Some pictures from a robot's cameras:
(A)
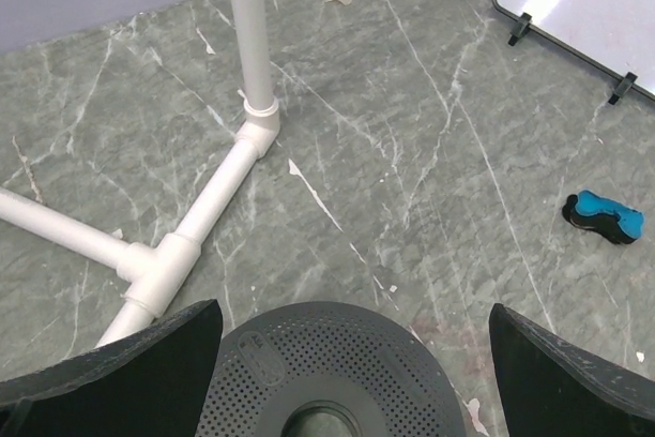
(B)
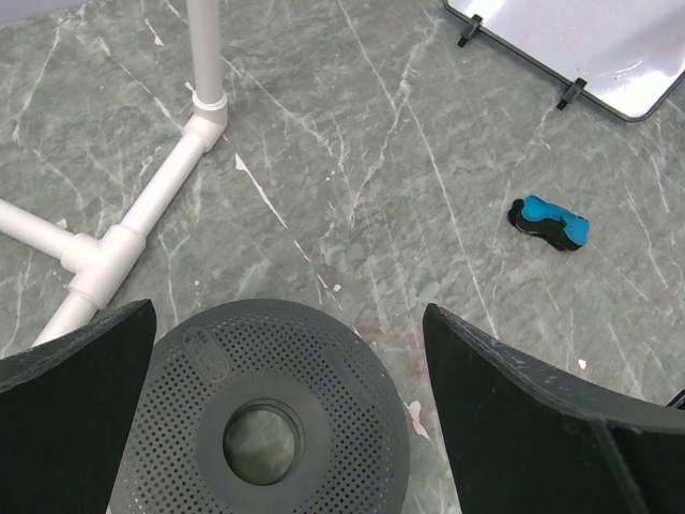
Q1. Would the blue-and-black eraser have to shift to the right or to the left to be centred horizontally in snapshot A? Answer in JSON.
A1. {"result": "left"}

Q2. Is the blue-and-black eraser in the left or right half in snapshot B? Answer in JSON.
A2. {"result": "right"}

